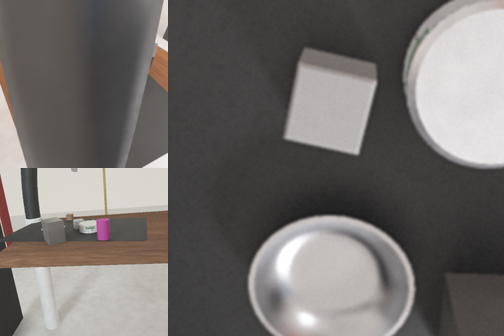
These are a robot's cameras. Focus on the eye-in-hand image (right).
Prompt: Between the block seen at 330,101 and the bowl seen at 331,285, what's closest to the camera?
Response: the block

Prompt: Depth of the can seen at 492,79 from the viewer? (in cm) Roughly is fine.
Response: roughly 29 centimeters

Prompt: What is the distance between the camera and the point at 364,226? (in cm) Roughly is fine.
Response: roughly 34 centimeters

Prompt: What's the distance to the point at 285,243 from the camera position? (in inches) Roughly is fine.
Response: roughly 14 inches

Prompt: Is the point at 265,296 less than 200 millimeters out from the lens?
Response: no

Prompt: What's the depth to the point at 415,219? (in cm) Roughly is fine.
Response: roughly 36 centimeters

